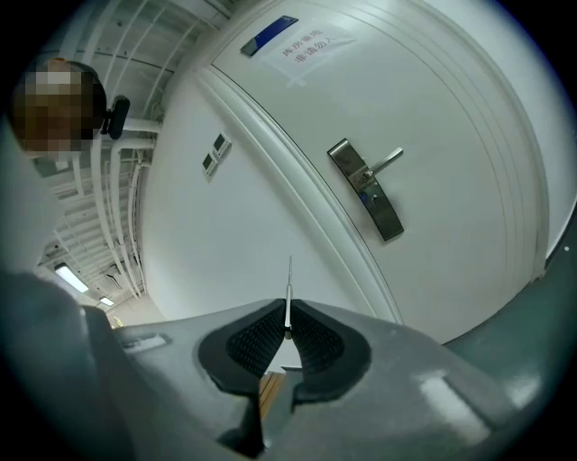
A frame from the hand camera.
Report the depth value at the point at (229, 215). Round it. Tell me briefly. Its depth is about 0.57 m.
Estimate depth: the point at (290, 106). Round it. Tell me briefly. 0.36 m or so.
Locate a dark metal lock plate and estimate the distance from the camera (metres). (366, 188), 0.35 m
